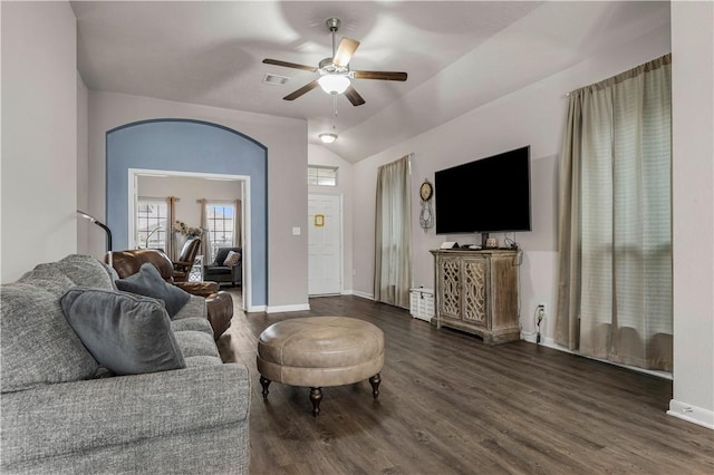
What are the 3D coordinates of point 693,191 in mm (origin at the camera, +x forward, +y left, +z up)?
(2227, -1932, 266)

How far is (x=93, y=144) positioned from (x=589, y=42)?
5526 mm

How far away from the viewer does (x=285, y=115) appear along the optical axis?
584 cm

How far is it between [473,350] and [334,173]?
5020 millimetres

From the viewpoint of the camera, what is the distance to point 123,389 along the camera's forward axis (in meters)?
1.24

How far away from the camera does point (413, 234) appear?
19.8 feet

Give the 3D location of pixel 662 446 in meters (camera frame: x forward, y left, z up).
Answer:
(1.97, -1.55, -1.06)

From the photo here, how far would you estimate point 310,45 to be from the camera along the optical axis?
3.71 metres

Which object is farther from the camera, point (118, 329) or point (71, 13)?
point (71, 13)

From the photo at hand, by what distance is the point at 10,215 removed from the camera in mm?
1941

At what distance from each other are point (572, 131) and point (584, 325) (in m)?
1.76

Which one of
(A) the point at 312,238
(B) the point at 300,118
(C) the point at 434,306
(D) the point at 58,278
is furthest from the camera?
(A) the point at 312,238

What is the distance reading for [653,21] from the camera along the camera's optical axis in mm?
2977

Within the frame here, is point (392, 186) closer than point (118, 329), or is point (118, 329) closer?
point (118, 329)

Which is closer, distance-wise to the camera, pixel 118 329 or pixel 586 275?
pixel 118 329

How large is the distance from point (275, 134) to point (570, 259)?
4351 mm

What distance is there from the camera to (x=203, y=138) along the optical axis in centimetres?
555

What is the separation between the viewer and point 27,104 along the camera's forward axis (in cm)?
215

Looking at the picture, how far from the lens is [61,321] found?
53.4 inches

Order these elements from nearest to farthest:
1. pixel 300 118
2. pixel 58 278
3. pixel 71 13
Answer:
1. pixel 58 278
2. pixel 71 13
3. pixel 300 118

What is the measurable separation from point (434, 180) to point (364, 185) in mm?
2330

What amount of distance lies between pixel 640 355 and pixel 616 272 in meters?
0.66

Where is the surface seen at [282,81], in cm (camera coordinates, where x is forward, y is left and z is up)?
(460, 88, 185)
